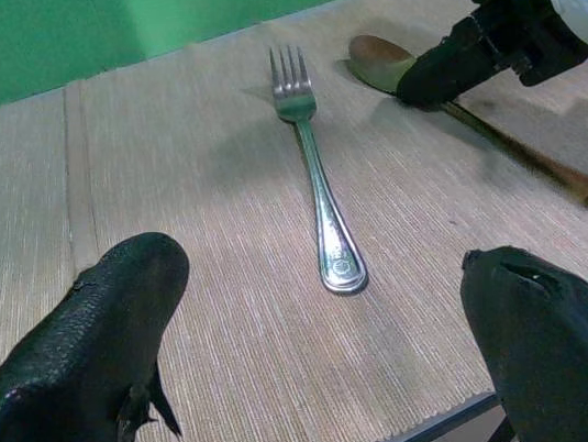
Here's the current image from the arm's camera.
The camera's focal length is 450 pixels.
Is it more than 60 centimetres from the camera to the spot at pixel <247, 88>?
Answer:
No.
closer one? the spot at pixel <124, 102> / the spot at pixel <173, 366>
Answer:
The spot at pixel <173, 366>.
From the spot at pixel <104, 143>, how far is the spot at pixel <124, 102> in centimetres? Round it. Spell it out.
Answer:
Four centimetres.
Which is farther from the spot the photo was taken from, the spot at pixel <118, 361> or the spot at pixel <85, 32>?
Answer:
The spot at pixel <85, 32>.
Checking: how far is the spot at pixel <35, 162> from my camera right now in centimetres? Round it. Spell it out.
Answer:
Twenty-nine centimetres.
